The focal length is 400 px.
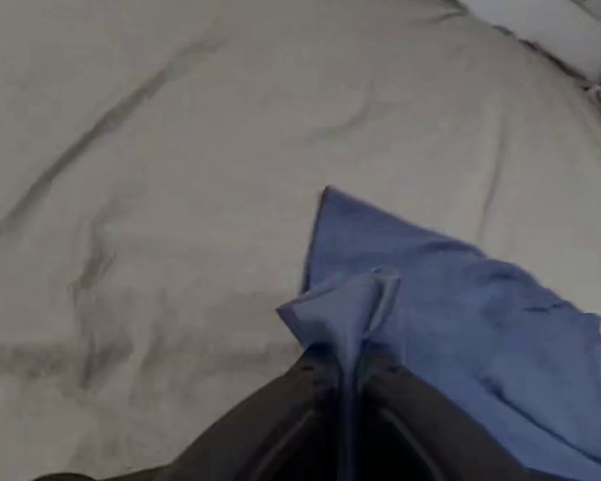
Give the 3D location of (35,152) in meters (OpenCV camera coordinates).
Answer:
(-0.223, -0.063, 0.288)

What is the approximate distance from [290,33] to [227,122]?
0.225 m

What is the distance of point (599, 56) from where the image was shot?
1017 millimetres

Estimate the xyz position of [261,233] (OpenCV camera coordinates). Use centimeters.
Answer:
(-3.2, -0.6, 33.1)

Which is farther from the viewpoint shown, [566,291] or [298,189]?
[566,291]

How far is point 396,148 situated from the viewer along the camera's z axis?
0.455m

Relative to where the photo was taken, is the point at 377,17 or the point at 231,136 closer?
the point at 231,136

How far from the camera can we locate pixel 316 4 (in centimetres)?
60.0

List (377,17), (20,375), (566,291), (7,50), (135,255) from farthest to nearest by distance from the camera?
(377,17) → (566,291) → (7,50) → (135,255) → (20,375)

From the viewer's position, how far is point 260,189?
35.4cm

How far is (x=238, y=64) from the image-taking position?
43.6cm

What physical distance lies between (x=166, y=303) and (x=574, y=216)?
580mm

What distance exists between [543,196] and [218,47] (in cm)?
49.9

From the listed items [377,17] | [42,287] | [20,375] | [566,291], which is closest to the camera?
[20,375]

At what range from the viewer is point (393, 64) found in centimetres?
57.1

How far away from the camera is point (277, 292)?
309mm

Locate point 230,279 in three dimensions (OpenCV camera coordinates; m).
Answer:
(-0.052, 0.030, 0.301)

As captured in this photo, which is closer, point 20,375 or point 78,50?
point 20,375

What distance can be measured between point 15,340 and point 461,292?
0.369m

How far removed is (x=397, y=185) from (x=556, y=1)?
1048 millimetres

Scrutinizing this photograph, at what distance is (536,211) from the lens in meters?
0.495

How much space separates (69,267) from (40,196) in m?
0.066

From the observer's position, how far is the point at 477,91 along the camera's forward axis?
63.2 cm
